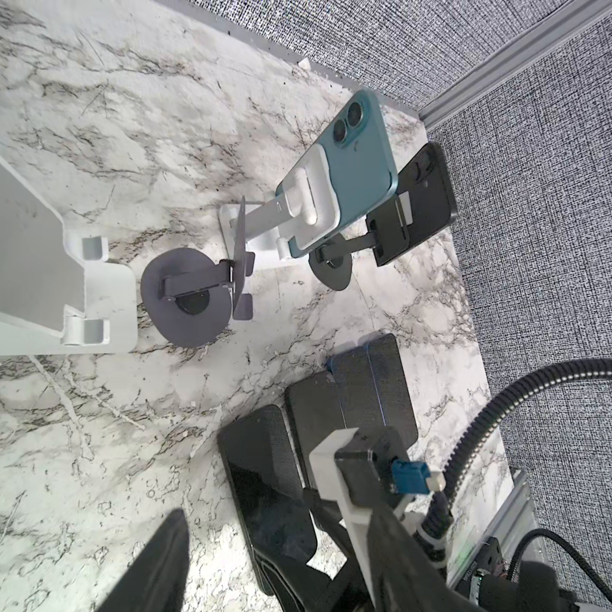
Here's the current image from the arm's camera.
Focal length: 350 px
Prompt: In the gripper's frame of reference, is the white phone stand at x=265, y=225 up or down from the jaws' axis, and how much?
A) 0.8 in up
B) 0.8 in down
Response: A

Prompt: Gripper-frame vertical error to the black phone at x=422, y=197?
A) 1.5 in up
B) 1.5 in down
Response: A

Prompt: Is the black phone at x=422, y=197 located at the right of the gripper, in this picture?
A) Yes
B) No
Response: A

Prompt: How far left or right should I steer the arm to line up with the white phone stand at x=265, y=225?
Response: 0.2 in to the left.

Prompt: whats the distance gripper tips -> the teal phone at x=354, y=164
A) 9.3 in
B) 19.5 in
C) 86.5 in
D) 41.1 in
Response: A

Prompt: In the wrist-mounted camera's picture, how far above or below the tool's aim does the empty white stand at x=30, y=263 appear?
A) 1.5 in down
B) 1.5 in up
Response: B

Prompt: am i left of the empty white stand at x=30, y=263
A) No
B) Yes
Response: A

